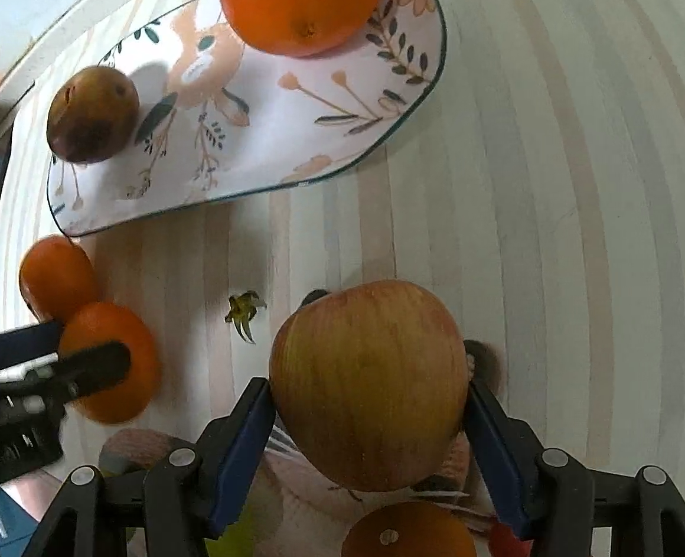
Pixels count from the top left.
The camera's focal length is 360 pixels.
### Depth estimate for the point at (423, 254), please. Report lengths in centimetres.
15.0 centimetres

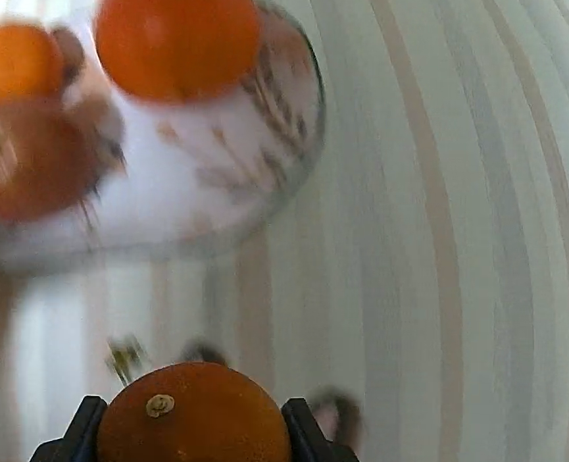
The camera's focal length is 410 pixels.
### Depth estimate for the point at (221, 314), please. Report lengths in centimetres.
18.4 centimetres

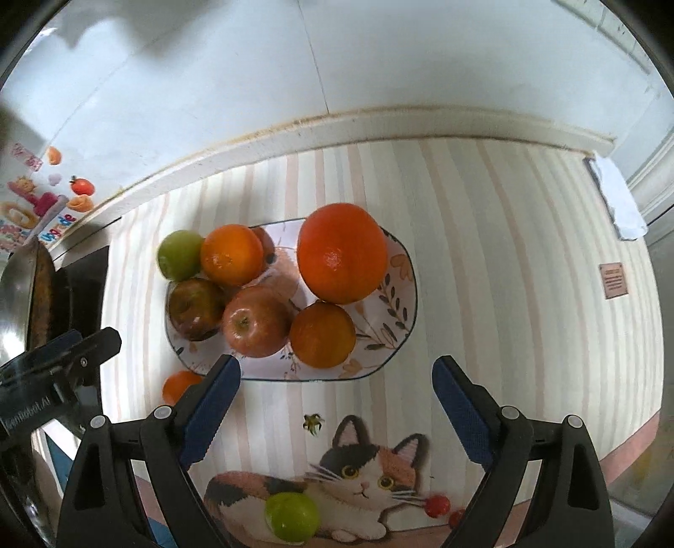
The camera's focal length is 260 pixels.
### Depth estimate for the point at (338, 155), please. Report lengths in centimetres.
31.0 centimetres

